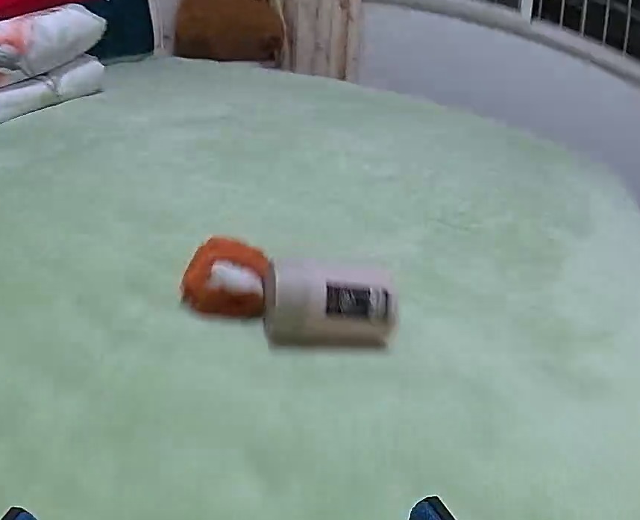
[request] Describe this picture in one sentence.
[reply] A pale cylindrical container with a dark label lies on its side next to a fuzzy orange and white object on a light green bed-like surface, with folded fabric and a brown cushion-like item behind.
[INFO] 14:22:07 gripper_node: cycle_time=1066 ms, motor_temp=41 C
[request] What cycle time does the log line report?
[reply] 1066 ms
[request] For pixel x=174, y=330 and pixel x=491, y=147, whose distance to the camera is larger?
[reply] Between pixel x=174, y=330 and pixel x=491, y=147, the more distant from the lens is pixel x=491, y=147.
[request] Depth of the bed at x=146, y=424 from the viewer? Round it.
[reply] The bed at x=146, y=424 has a depth from the camera of 20 centimetres.
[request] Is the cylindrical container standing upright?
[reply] No, it is lying on its side.
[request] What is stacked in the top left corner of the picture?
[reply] Folded fabric or bedding, mostly white
